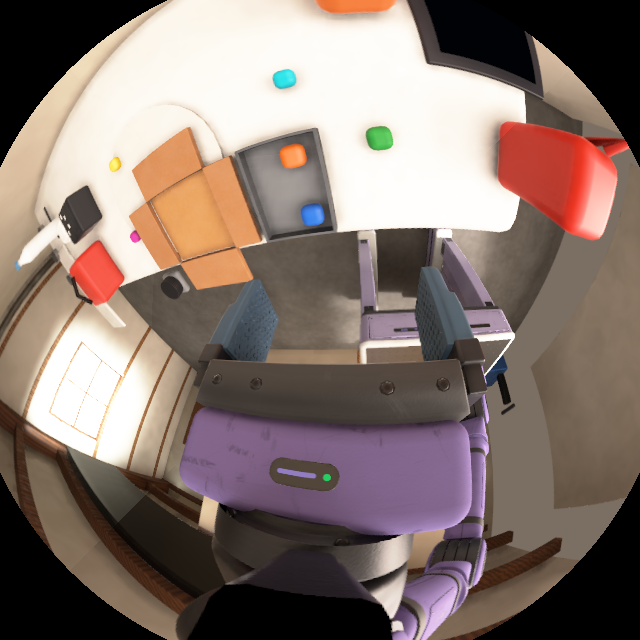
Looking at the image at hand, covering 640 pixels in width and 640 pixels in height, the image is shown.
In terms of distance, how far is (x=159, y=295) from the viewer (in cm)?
204.4

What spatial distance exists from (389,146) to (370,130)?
0.120 feet

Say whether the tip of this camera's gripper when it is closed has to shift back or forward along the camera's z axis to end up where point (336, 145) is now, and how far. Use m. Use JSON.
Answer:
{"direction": "forward", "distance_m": 0.125}

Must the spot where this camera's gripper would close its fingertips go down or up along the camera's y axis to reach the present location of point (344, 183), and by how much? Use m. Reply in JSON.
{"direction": "up", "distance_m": 0.212}

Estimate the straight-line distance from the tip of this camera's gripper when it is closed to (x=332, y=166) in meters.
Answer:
0.280

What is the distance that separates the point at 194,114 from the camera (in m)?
0.195

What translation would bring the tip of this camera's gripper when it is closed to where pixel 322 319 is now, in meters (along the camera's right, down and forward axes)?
(0.011, 0.010, 1.897)

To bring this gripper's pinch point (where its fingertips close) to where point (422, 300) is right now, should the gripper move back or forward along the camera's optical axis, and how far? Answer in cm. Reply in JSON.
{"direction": "back", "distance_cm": 2.1}

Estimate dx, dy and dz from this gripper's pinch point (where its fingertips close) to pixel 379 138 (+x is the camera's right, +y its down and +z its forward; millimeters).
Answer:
(72, -243, 88)

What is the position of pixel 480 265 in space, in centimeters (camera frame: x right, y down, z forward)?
(126.3, -42.9, 131.3)

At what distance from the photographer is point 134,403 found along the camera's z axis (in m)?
2.147

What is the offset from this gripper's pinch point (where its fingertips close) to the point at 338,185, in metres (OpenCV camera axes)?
(0.018, -0.210, 0.179)

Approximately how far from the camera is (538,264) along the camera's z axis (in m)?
1.125

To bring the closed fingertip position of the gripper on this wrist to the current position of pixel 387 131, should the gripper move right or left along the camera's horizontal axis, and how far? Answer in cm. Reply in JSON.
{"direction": "right", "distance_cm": 8.3}

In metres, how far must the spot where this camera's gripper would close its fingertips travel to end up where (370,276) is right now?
0.826

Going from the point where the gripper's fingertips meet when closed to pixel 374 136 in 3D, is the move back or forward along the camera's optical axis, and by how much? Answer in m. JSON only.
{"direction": "forward", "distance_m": 0.087}

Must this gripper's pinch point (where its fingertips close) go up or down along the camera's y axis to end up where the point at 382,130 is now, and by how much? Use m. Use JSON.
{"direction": "up", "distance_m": 0.253}

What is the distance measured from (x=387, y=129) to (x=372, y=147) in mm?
38

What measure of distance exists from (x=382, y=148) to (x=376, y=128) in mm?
33

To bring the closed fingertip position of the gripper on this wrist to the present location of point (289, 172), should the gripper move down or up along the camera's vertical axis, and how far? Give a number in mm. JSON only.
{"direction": "up", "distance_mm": 231}
